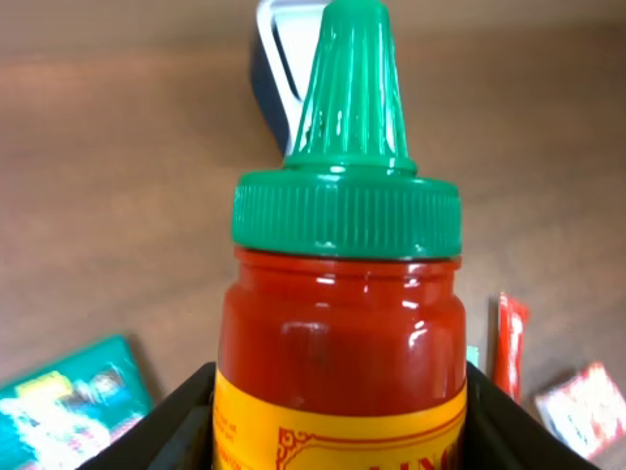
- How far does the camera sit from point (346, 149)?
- 2.8 inches
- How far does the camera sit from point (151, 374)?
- 12.3 inches
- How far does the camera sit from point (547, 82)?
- 24.8 inches
